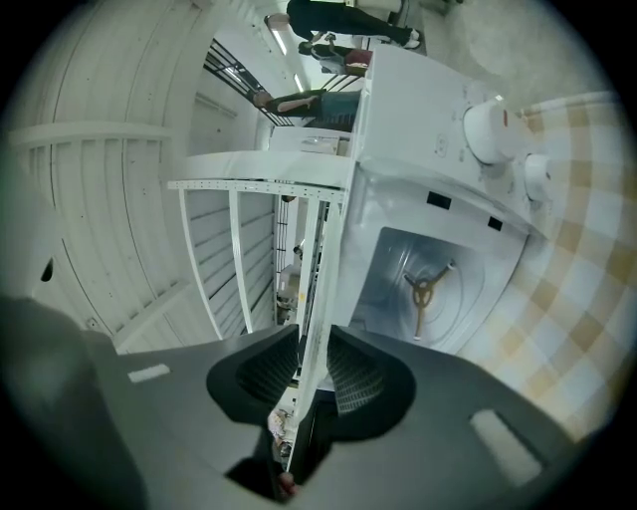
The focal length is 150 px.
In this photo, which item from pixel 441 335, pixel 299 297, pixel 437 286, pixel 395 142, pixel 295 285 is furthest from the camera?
pixel 295 285

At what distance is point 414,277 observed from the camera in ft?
1.050

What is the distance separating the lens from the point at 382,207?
0.111 metres

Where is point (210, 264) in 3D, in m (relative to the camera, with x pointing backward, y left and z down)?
(-1.113, 0.892, 0.093)

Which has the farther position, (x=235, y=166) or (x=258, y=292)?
(x=258, y=292)

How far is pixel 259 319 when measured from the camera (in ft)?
4.276

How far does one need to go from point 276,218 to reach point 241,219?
500 mm

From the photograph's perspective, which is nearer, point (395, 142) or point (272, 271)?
point (395, 142)

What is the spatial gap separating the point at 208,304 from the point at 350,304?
143.4 centimetres

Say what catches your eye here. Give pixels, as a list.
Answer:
- bare roller ring [422, 292]
- checkered cloth [557, 300]
- glass turntable plate [454, 300]
- microwave [418, 99]

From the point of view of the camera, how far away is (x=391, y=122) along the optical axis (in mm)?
64

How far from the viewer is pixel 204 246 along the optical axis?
40.12 inches

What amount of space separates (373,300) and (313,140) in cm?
314.7

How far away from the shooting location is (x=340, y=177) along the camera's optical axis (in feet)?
3.164

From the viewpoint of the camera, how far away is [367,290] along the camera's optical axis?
0.440 meters

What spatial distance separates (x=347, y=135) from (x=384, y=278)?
2.977 meters

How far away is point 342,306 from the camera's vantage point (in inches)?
5.94

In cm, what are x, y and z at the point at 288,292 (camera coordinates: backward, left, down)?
(-125.5, 24.3, 33.4)
